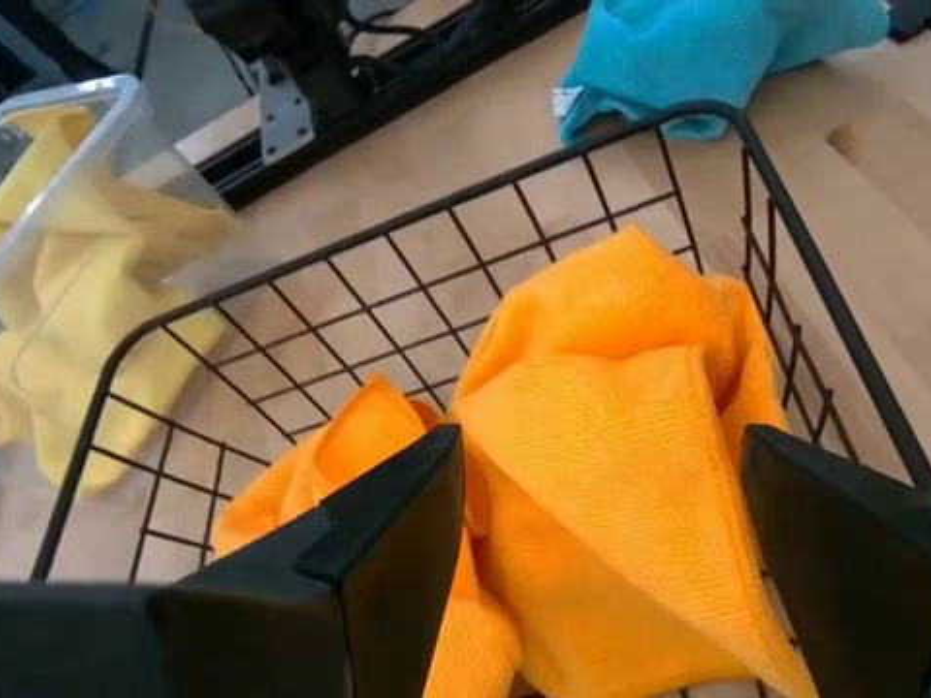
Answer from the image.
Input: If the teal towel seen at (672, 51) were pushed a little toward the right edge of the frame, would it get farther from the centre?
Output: yes
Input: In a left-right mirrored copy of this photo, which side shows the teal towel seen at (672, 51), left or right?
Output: left
